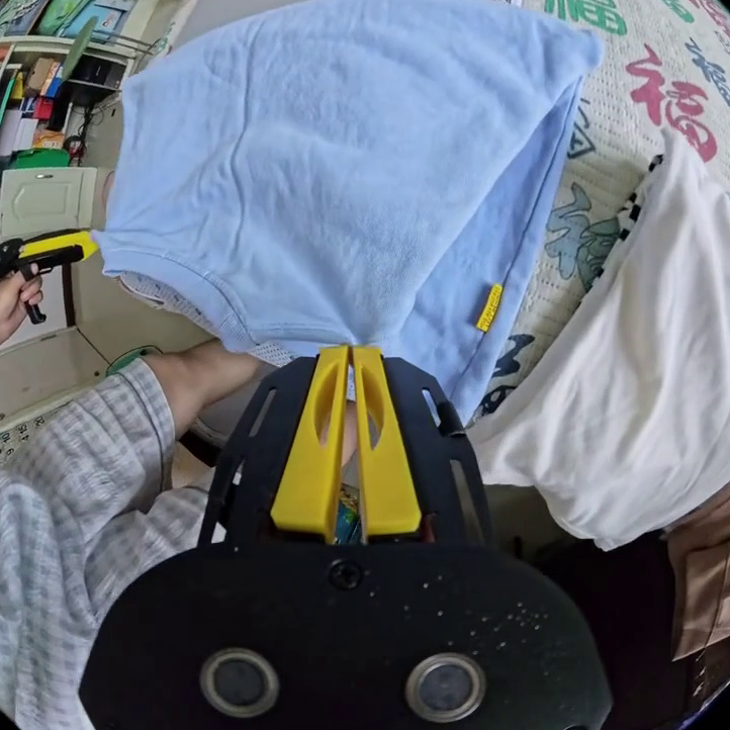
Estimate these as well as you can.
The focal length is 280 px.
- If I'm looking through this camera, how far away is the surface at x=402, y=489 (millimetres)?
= 67
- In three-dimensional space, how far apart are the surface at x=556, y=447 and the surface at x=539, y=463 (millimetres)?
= 26
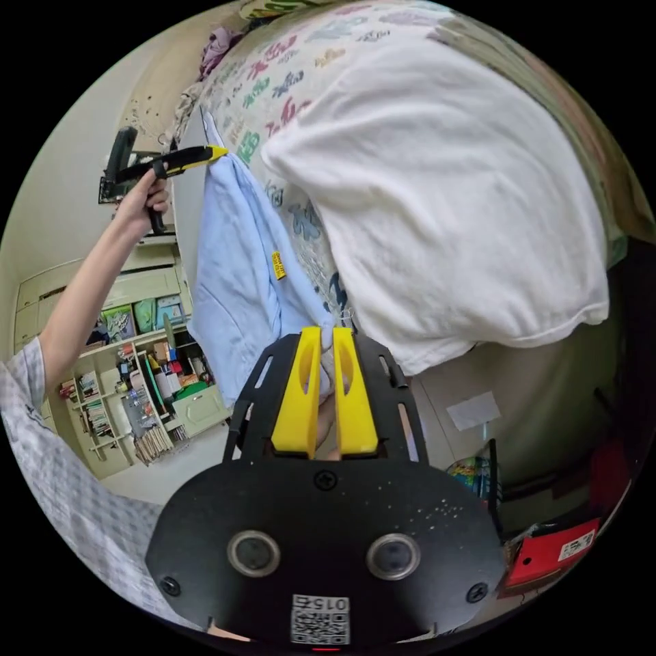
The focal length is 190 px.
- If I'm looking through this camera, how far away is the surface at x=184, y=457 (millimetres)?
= 1775
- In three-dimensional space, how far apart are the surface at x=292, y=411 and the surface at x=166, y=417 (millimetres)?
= 2529
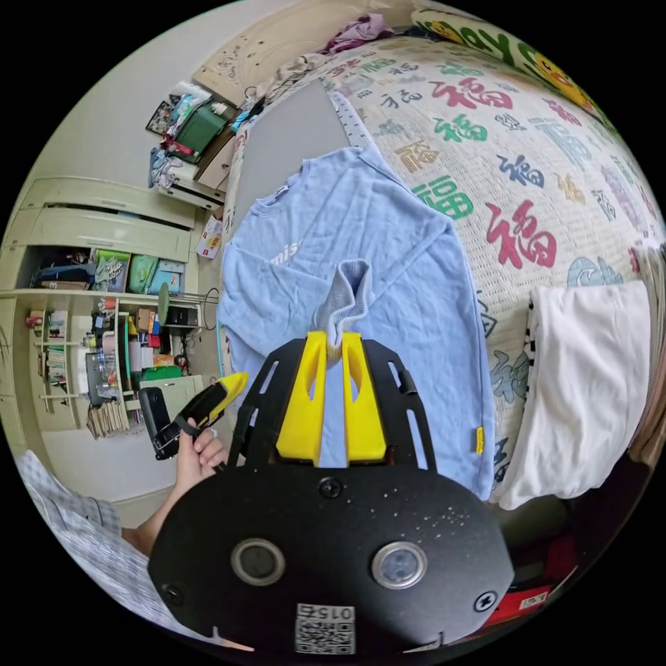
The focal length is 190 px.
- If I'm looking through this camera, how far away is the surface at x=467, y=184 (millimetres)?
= 257
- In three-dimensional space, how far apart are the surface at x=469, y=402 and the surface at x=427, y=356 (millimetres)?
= 112
